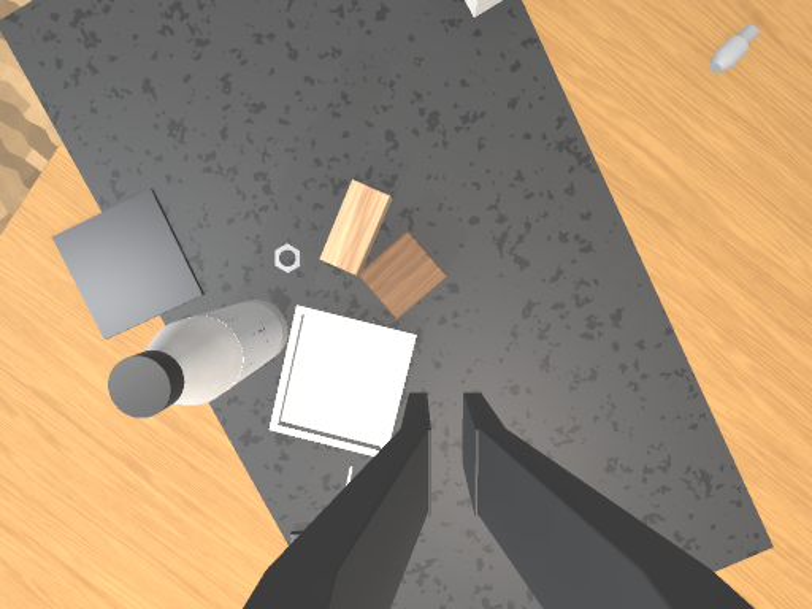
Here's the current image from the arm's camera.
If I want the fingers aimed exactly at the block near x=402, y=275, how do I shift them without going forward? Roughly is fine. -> Shift 2 cm to the left and 3 cm up.
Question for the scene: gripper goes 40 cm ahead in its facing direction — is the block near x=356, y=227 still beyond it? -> No.
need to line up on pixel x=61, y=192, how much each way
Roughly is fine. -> Shift 28 cm to the left and 9 cm up.
